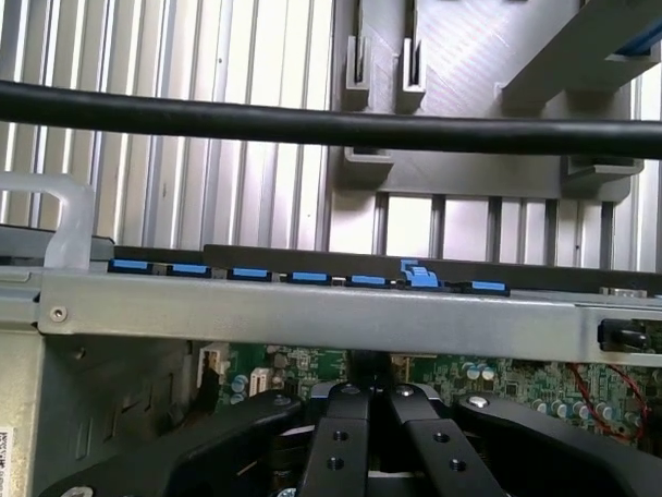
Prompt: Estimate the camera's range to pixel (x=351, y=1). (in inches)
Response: 11.8 in.

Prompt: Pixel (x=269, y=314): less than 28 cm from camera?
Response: Yes.

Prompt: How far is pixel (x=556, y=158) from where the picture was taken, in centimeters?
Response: 29.5 cm.

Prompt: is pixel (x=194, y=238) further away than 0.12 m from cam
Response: Yes.

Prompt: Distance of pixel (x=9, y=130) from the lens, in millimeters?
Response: 303 mm.

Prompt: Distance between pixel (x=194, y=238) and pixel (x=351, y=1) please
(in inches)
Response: 7.9 in.

